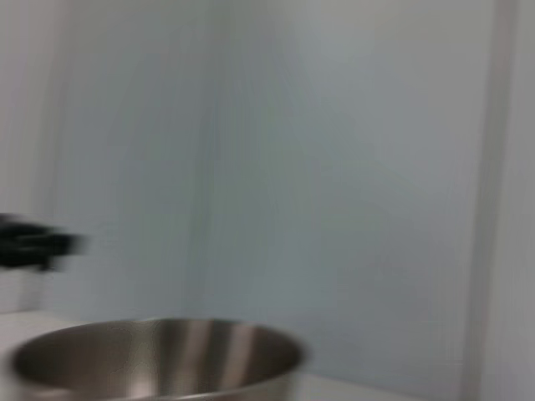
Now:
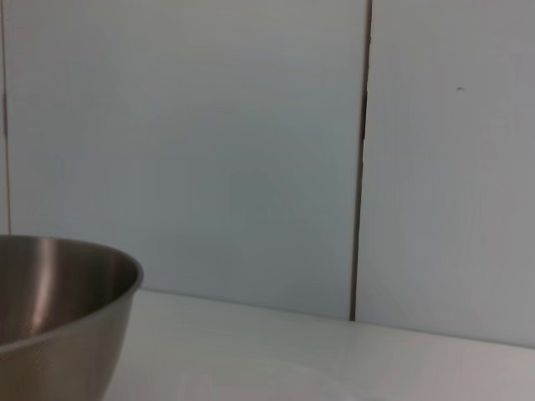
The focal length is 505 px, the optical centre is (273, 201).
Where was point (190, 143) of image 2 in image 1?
[366, 246]
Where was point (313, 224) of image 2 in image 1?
[476, 319]
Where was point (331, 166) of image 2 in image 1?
[491, 269]
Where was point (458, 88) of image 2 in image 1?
out of view
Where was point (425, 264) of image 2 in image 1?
out of view
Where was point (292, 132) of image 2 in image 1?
[454, 239]
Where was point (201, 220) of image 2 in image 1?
[375, 309]
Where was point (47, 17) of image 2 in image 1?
[260, 152]
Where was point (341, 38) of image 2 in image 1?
[495, 165]
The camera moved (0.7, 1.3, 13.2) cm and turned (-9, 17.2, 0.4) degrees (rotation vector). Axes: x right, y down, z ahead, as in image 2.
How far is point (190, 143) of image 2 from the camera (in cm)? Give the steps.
Match in image 1: (366, 246)
Lens distortion: small
Without the rotation = (366, 246) rotated by (9, -17.2, -0.4) degrees = (213, 166)
Shift in x = 213 - 190 = 23 px
Pixels from centre = 213 - 273 = -60 px
Depth = (focal length * move right - pixels from centre * move ahead) / shift = (505 * 0.7 - (-60) * 13.2) / 23 = (353.5 - (-792)) / 23 = 1145.5 / 23 = 49.8 cm
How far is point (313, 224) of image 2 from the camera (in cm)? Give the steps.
Match in image 1: (476, 319)
Lens distortion: small
Without the rotation = (476, 319) rotated by (9, -17.2, -0.4) degrees = (312, 231)
Shift in y = 231 - 224 = 7 px, too small to triangulate
Depth ≈ 46.9 cm
